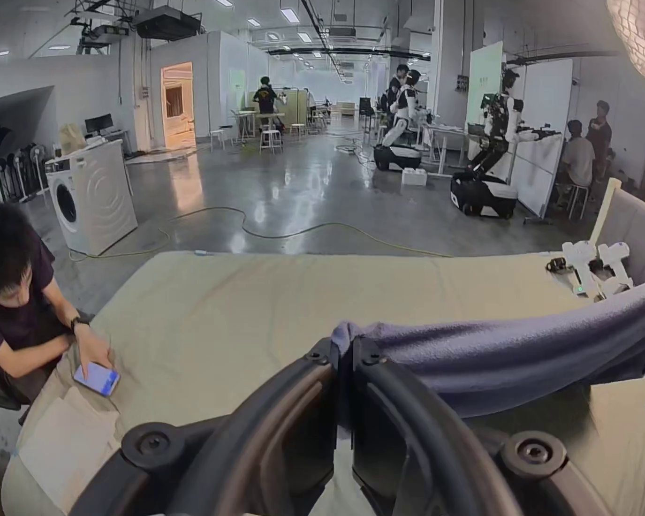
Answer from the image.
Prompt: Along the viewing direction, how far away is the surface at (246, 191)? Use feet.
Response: Close to 9.8 ft.

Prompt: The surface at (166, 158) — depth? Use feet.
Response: The surface at (166, 158) sits about 15.6 ft away.

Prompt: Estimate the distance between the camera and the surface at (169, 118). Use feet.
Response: It's 18.5 ft away.

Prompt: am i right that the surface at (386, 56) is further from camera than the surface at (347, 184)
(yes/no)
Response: yes

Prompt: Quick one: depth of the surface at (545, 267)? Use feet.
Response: Somewhere near 2.7 ft.

